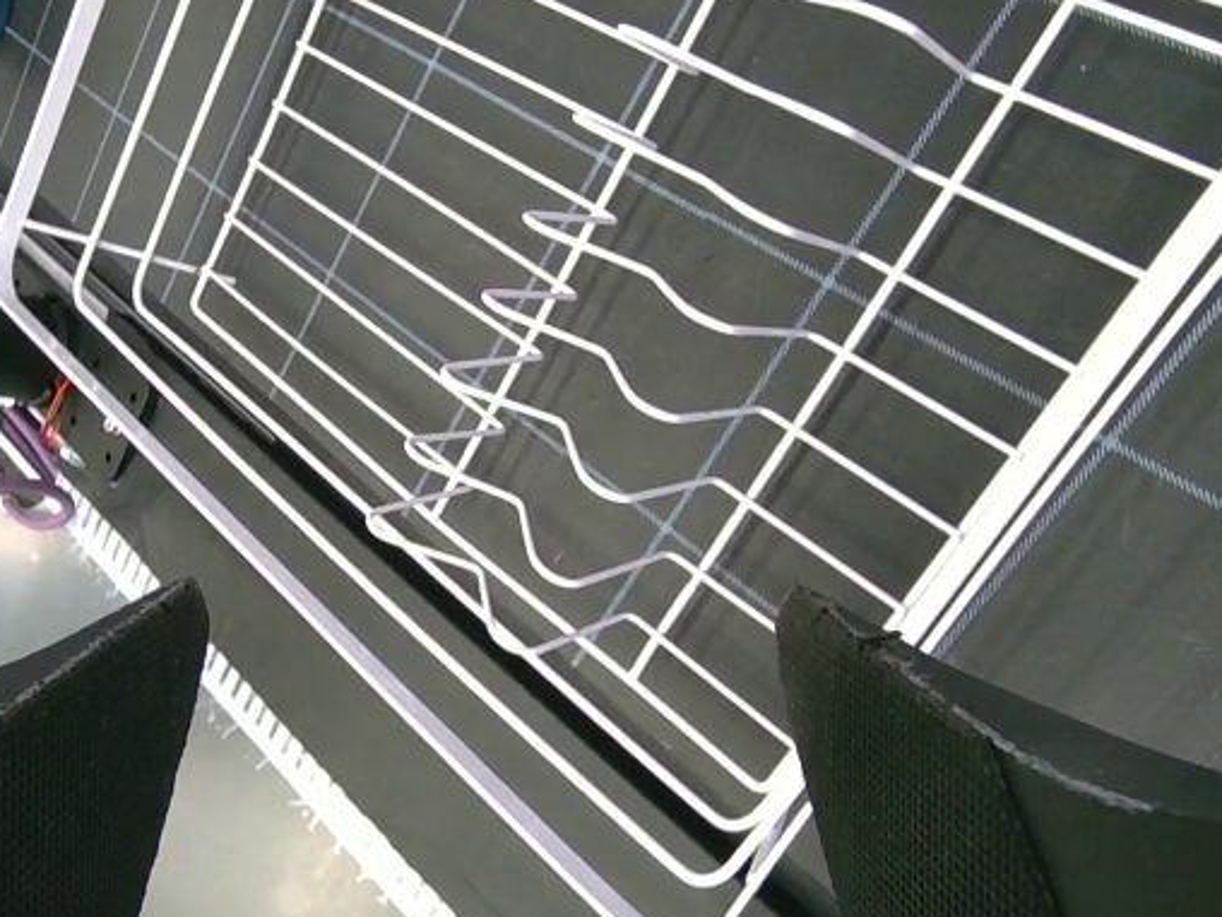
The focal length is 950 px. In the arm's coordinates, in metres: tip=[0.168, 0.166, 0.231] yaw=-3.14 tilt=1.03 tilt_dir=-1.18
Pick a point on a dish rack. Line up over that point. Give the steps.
Dish rack: pixel (494, 234)
Spot straight below the gripper: (825, 564)
Error right in the picture ≈ -0.139 m
Error up in the picture ≈ 0.139 m
Picture right, in the arm's axes = (cos(yaw), sin(yaw)) = (cos(-3.14), sin(-3.14)) = (-1.000, -0.002)
Picture up, in the arm's axes = (-sin(yaw), cos(yaw)) = (0.002, -1.000)
Move = error right * picture right + error up * picture up = -0.139 * (-1.000, -0.002) + 0.139 * (0.002, -1.000) = (0.139, -0.139) m
Goal = tip + move = (0.168, 0.166) + (0.139, -0.139) = (0.307, 0.027) m
Length of the move = sqrt(0.139^2 + (-0.139)^2) = 0.197 m
Lined up already (within 0.02 m)? 0.197 >= 0.02, so no
